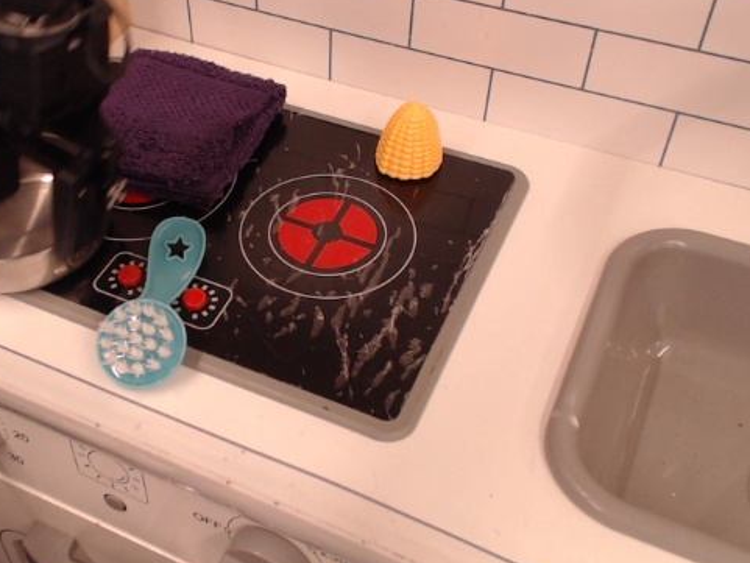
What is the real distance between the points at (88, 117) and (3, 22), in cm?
5.6
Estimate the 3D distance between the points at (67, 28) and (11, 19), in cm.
2.2
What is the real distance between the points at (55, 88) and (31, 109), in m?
0.014
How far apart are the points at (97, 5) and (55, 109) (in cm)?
4.8
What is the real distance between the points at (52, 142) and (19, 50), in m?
0.050
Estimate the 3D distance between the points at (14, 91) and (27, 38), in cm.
3.3
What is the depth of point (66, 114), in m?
0.412
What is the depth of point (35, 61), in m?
0.388
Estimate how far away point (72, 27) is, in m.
0.389
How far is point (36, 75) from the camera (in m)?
0.392
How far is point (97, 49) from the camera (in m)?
0.415
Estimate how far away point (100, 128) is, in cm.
40.7
